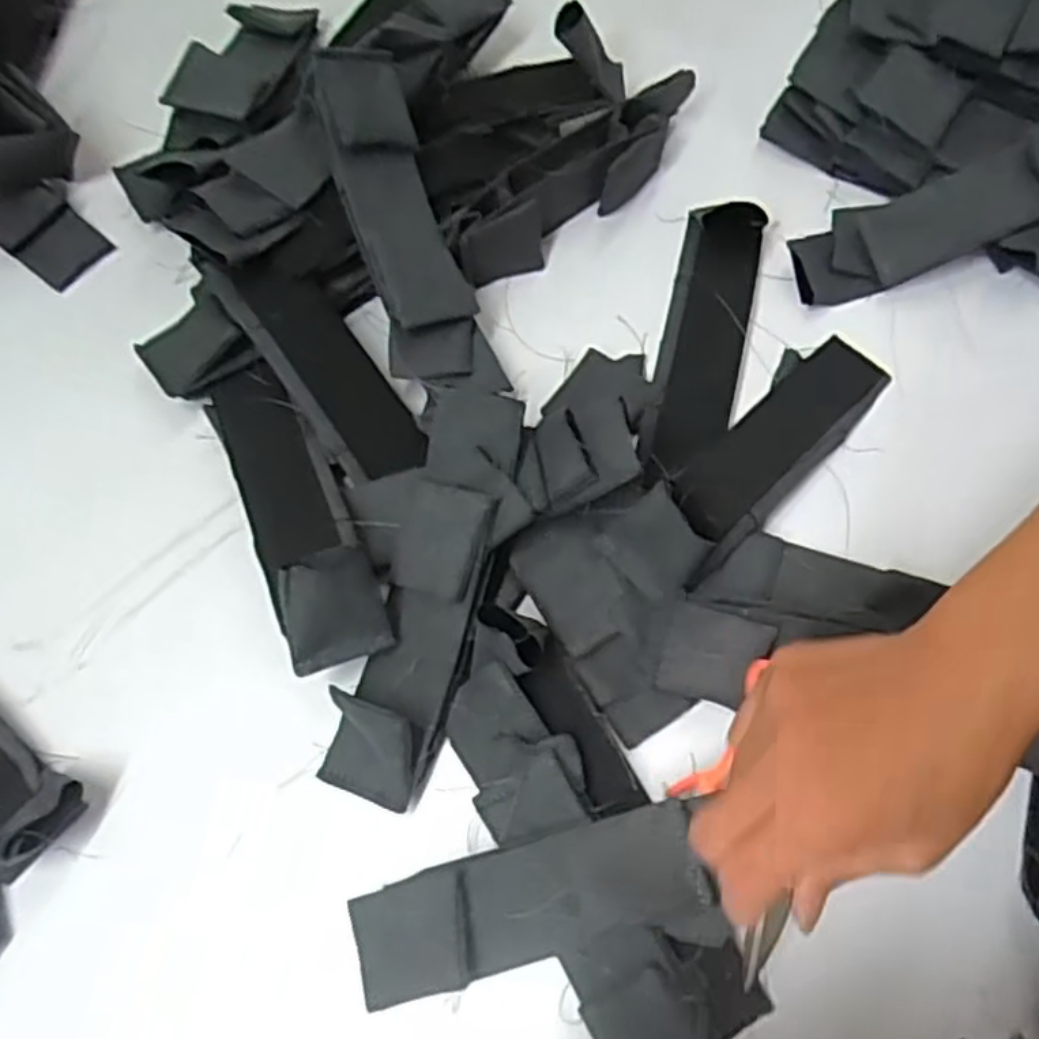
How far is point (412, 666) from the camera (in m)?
0.398
